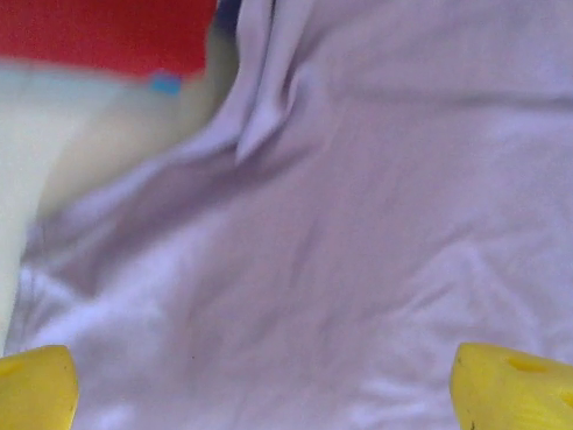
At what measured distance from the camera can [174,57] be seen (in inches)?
6.86

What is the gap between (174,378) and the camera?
265 mm

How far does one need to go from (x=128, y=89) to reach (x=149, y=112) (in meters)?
0.02

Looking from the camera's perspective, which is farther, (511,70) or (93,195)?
(511,70)

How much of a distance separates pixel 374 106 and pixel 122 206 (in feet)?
0.54

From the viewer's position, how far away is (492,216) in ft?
1.05

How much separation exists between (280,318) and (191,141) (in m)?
0.12

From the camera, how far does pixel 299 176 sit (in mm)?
277

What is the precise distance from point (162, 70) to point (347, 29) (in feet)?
0.48

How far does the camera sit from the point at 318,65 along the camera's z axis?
276mm

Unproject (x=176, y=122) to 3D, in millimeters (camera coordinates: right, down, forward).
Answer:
(-62, -52, 254)

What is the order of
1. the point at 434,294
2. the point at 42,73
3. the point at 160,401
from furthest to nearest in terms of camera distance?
the point at 434,294
the point at 160,401
the point at 42,73

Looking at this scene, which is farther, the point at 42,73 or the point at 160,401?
the point at 160,401

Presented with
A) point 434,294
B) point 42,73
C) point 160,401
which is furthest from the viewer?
point 434,294

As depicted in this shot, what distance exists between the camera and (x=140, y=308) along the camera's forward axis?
25.6 centimetres

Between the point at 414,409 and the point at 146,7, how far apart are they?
288 mm

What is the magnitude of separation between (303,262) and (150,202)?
0.10 m

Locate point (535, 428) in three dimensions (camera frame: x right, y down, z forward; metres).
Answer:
(0.037, 0.032, 0.071)

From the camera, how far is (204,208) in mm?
262

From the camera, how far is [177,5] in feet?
0.55

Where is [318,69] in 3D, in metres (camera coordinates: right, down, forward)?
(0.019, -0.088, 0.276)

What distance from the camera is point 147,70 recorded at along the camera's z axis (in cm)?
17.6
